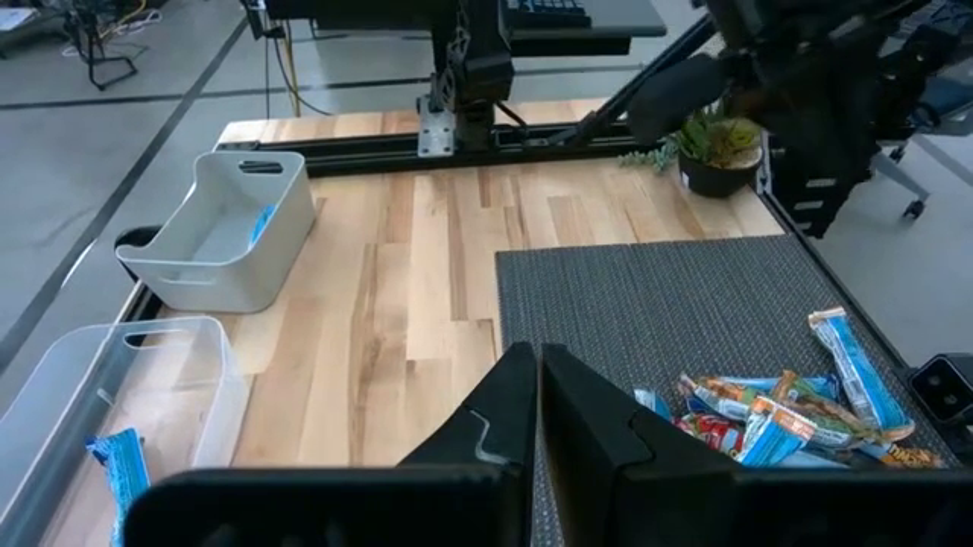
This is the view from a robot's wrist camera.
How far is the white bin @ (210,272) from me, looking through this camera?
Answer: Around 468 millimeters.
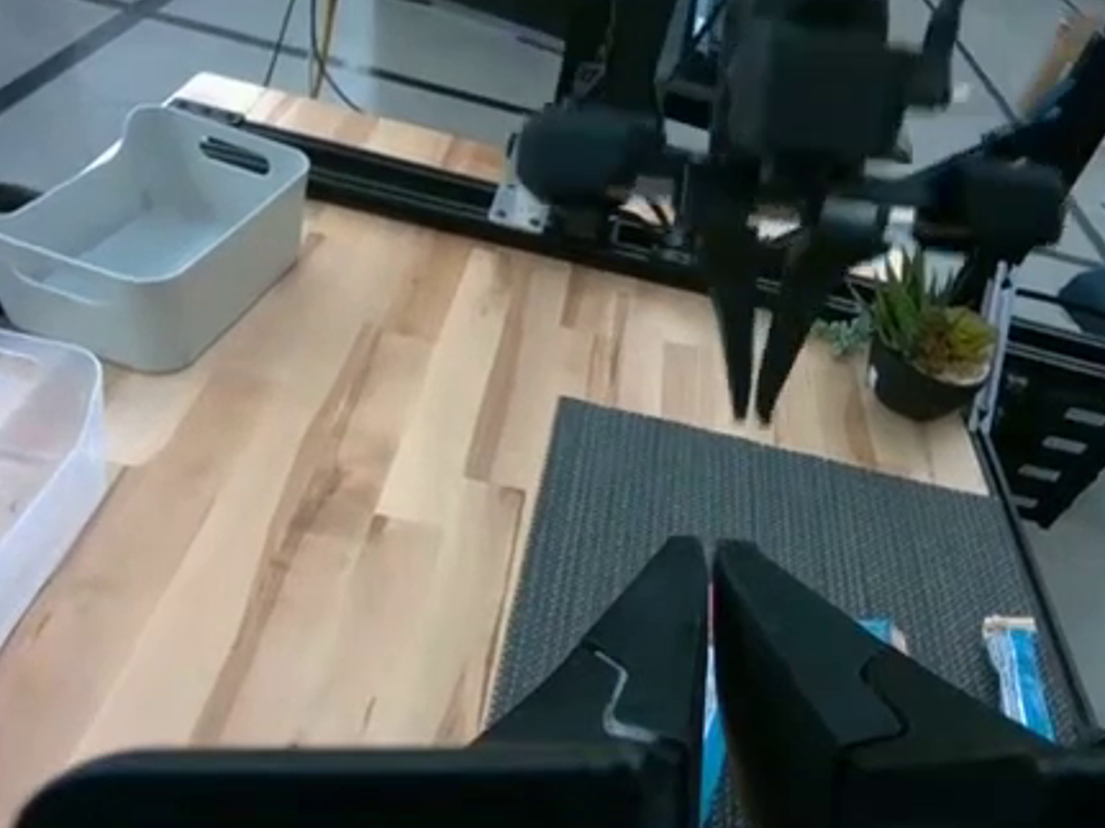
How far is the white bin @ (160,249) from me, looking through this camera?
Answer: Around 622 millimeters.
